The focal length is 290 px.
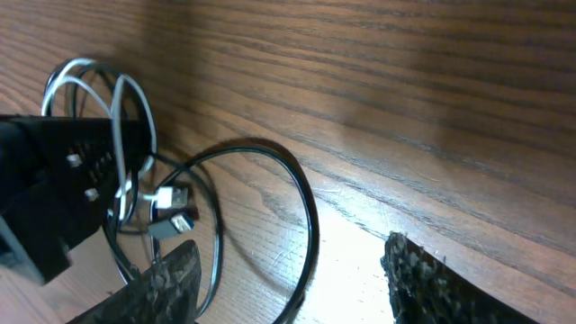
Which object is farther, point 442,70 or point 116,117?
point 116,117

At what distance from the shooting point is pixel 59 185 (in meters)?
0.140

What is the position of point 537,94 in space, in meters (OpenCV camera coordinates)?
(0.093, -0.024, 0.107)

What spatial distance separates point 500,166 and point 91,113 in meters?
0.281

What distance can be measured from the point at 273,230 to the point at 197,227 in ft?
0.203

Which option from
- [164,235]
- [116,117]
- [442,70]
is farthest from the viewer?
[164,235]

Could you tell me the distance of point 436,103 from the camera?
123mm

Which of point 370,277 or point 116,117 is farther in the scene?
point 116,117

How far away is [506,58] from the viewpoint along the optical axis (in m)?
0.109

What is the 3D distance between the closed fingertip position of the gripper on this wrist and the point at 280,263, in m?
0.083

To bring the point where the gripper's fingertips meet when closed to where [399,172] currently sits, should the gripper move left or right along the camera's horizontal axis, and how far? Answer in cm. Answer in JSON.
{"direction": "right", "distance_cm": 5.3}

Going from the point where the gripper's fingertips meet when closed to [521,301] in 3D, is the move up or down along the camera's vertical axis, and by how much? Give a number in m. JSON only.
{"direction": "down", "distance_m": 0.023}

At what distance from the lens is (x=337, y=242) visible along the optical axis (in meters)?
0.154

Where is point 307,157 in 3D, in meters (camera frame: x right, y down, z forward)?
(0.012, -0.001, 0.155)

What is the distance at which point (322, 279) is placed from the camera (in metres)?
0.162

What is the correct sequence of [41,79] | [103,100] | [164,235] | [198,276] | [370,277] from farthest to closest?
[41,79] > [103,100] > [164,235] > [370,277] > [198,276]

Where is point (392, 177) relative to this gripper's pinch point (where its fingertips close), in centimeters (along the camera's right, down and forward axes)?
(5.0, -2.7, 4.1)

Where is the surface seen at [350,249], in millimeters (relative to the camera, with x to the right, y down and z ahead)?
(34, 46, 151)

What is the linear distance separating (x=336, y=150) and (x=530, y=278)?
0.095m

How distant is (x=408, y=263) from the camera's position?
7.8 centimetres

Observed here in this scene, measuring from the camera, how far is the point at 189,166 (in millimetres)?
195

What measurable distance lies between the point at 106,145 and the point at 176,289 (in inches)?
5.06

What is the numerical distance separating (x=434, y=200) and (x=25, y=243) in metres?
0.177

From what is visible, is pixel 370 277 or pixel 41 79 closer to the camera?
pixel 370 277

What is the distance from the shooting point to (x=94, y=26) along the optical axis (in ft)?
0.734

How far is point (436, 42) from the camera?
0.392ft

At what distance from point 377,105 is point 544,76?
5.9 cm
